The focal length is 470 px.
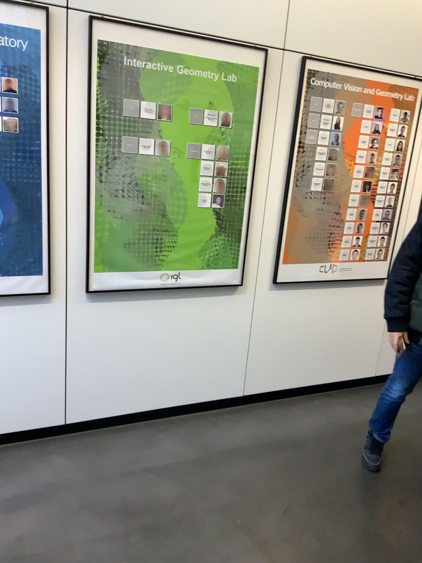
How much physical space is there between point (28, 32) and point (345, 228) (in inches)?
81.4

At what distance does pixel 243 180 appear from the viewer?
2619 millimetres

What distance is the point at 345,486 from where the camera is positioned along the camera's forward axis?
2.41 meters

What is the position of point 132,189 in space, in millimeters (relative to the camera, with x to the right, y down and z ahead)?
(-397, -437, 2377)

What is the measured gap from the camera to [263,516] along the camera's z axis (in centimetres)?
215

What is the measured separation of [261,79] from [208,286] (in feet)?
3.82

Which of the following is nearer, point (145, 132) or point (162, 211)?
point (145, 132)

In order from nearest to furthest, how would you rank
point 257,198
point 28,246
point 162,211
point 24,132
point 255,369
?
point 24,132 → point 28,246 → point 162,211 → point 257,198 → point 255,369

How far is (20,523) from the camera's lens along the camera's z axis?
1984mm

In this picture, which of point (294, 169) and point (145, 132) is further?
point (294, 169)

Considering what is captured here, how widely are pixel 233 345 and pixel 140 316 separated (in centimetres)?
65

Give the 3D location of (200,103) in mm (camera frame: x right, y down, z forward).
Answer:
(-52, -879, 2396)

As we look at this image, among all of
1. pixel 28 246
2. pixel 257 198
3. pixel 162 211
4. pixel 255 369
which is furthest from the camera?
pixel 255 369

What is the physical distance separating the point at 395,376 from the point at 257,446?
87 centimetres

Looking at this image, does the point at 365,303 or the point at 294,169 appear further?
the point at 365,303

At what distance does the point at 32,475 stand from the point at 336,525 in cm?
145

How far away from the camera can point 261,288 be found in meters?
2.90

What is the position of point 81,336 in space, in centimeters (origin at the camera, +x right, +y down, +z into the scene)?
(-69, 33, 250)

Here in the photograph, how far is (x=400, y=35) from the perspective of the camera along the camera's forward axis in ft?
9.23

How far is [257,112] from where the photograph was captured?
2541mm

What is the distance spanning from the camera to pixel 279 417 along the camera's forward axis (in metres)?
2.99

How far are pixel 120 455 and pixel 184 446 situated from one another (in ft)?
1.16

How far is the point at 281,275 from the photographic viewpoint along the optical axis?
9.59 feet
